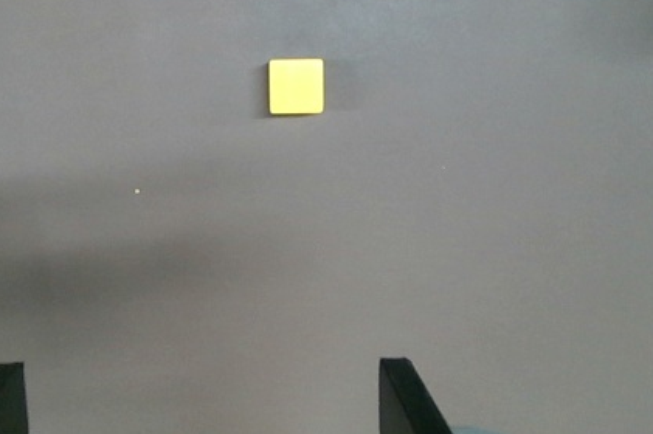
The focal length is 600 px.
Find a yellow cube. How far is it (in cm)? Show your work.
Pixel: (295, 76)
Edge pixels: (269, 86), (323, 86)
Apparent size = 323 - 269 = 54 px
True size ≈ 5.0 cm
Depth = focal length · true size / apparent size = 600 · 5.0 / 54 = 55.6 cm
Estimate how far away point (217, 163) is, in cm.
61.1
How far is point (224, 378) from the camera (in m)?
0.643
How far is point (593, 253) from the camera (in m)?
0.609
